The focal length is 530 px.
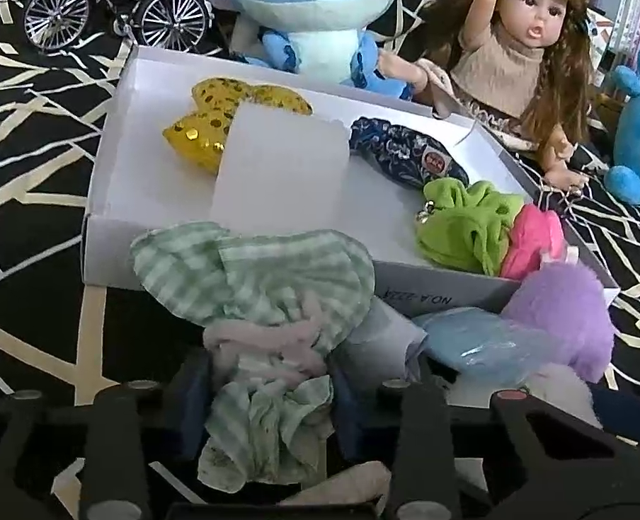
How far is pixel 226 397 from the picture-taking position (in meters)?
0.137

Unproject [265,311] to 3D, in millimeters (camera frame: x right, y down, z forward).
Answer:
(-15, 15, 150)

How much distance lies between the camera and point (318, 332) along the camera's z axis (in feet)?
0.492

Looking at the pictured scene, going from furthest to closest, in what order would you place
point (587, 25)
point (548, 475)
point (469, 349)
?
point (587, 25)
point (469, 349)
point (548, 475)

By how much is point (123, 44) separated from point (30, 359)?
14.39 inches

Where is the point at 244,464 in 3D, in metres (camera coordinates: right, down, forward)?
(-0.019, 0.054, 0.132)

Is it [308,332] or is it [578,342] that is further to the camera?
[578,342]

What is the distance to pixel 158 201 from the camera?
26.3 centimetres

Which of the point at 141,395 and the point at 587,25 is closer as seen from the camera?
the point at 141,395

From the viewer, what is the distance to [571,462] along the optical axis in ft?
0.220

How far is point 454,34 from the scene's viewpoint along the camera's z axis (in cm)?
52.1

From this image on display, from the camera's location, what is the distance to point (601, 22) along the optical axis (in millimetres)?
581

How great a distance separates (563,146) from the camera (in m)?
0.506

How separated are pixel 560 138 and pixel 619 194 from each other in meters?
0.131

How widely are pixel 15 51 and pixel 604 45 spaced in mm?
702

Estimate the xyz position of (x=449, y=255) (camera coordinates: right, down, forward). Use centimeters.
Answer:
(7.1, -0.2, 28.4)

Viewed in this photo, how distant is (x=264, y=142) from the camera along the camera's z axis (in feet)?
0.758

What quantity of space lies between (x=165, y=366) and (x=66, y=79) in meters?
0.274

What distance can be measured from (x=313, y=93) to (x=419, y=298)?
22.7cm

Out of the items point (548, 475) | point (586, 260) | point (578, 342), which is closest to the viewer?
point (548, 475)

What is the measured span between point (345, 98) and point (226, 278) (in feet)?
1.007

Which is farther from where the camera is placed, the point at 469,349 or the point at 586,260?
the point at 586,260

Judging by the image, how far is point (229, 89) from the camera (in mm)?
338
